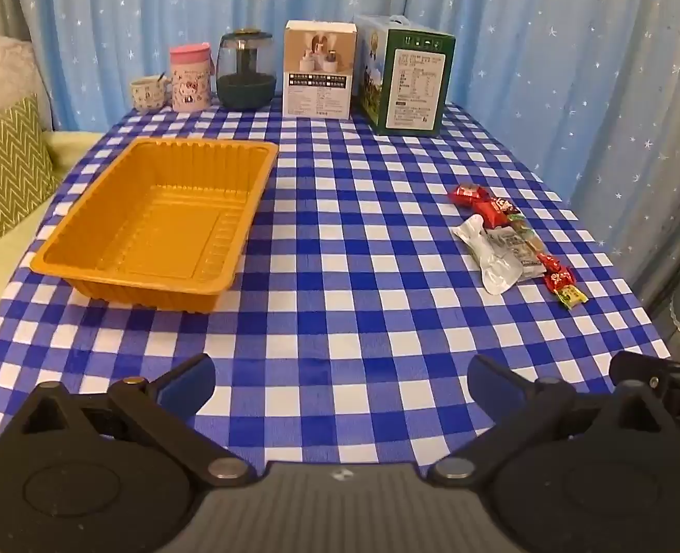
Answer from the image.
Prompt: So how far away from us is the spot at pixel 308,56 in this picture?
Response: around 63.7 centimetres

Prompt: Depth reading at the spot at pixel 44,334?
Response: around 30.4 centimetres

Prompt: Which is nearest the camera out of the spot at pixel 11,305 and the spot at pixel 585,83?
Response: the spot at pixel 11,305

Prompt: What depth would a depth sensor at the camera report for the spot at pixel 205,330?
Response: around 34.2 centimetres

Prompt: What distance is the spot at pixel 464,425 from the camera at?
Response: around 29.3 centimetres

Prompt: Could you estimate how far the spot at pixel 60,66 is from the camera?
Response: around 94.8 centimetres

